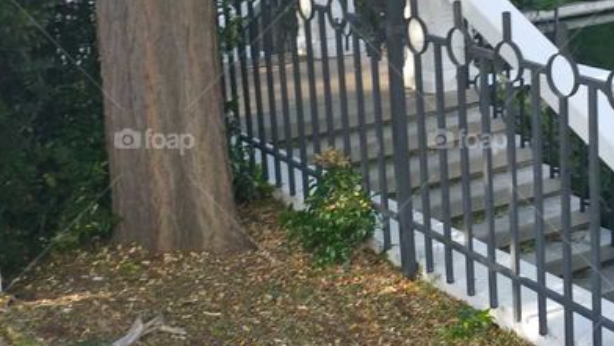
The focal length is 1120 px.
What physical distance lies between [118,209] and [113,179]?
0.15 metres

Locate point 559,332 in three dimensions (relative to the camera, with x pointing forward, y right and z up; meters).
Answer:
(4.38, 0.99, -0.63)

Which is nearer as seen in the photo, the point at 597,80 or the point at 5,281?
the point at 597,80

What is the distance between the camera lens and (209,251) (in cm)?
548

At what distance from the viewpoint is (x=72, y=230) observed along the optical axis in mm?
5620

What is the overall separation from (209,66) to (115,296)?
3.77 ft

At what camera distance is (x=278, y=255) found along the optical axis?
216 inches

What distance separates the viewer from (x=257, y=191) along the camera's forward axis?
6.29m

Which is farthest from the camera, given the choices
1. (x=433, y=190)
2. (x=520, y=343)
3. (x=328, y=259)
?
(x=433, y=190)

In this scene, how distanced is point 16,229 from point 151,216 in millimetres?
723

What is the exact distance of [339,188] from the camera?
18.2 ft

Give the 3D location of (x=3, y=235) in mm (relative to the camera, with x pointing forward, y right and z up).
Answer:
(5599, -1432, -291)

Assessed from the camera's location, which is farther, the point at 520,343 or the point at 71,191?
the point at 71,191

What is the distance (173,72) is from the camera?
530 cm

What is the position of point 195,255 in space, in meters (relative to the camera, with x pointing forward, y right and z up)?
(5.42, -0.52, -0.39)

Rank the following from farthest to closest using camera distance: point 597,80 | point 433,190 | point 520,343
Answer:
point 433,190, point 520,343, point 597,80

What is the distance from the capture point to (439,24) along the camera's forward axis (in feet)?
23.8

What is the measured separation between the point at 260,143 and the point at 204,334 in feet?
6.48

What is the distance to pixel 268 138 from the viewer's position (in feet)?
21.3

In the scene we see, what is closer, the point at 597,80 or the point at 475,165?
the point at 597,80

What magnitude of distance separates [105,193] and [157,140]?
608 mm

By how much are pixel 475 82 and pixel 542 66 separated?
2755 millimetres

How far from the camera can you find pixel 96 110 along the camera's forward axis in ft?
21.1
